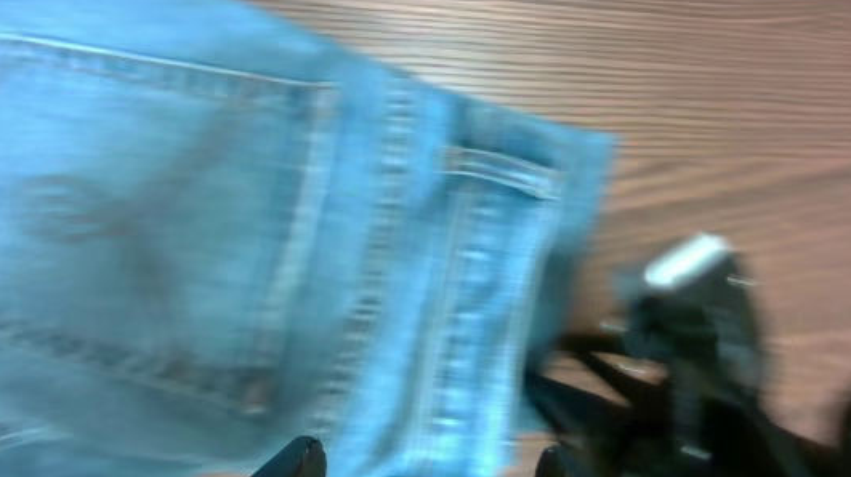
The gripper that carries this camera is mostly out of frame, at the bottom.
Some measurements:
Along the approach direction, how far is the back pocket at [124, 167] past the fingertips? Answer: 15.4 centimetres
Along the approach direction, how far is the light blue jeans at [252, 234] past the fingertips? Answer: 15.2 centimetres
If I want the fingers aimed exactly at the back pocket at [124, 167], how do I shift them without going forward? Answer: left 13.5 centimetres, then up 1.8 centimetres
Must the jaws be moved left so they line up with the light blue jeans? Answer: yes
